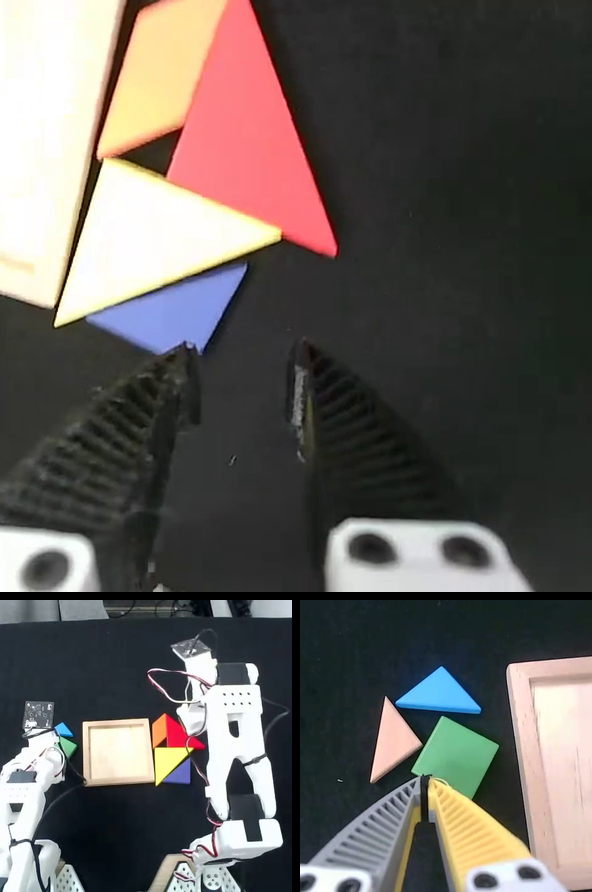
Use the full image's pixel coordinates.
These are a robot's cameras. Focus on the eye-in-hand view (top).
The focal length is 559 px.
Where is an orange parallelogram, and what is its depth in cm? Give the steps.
Location: (163, 74)
Edges: (122, 64), (193, 91)
Size in pixels = √((193 − 122)² + (91 − 64)²) = 76 px
Real size ≈ 2.6 cm
Distance from the camera = focal length × real size / size in pixels = 559 × 2.6 / 76 = 19.1 cm
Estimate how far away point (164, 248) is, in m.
0.214
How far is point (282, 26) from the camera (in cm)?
18.9
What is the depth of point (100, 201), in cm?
20.9
